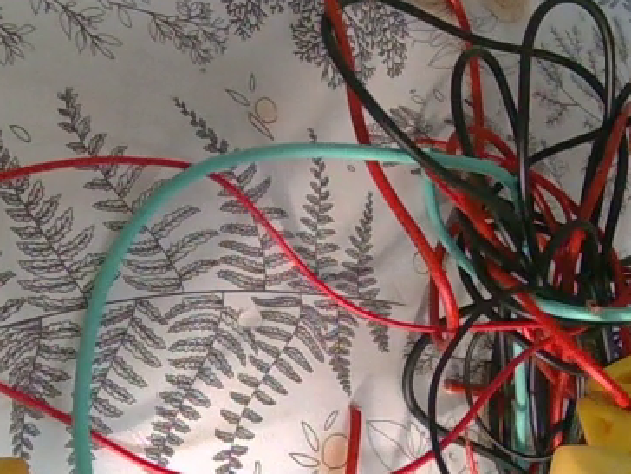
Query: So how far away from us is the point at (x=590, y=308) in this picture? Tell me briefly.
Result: Looks like 19.9 centimeters.
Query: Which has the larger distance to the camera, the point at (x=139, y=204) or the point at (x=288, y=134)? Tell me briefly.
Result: Farther: the point at (x=288, y=134)
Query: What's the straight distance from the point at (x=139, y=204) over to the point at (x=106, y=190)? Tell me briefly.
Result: They're about 0.9 centimeters apart.
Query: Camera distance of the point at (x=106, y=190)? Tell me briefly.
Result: 16.0 centimeters or so.
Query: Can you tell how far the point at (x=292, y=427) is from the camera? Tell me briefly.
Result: Roughly 18.7 centimeters.
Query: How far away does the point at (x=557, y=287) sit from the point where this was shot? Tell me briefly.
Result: 20.8 centimeters from the camera.
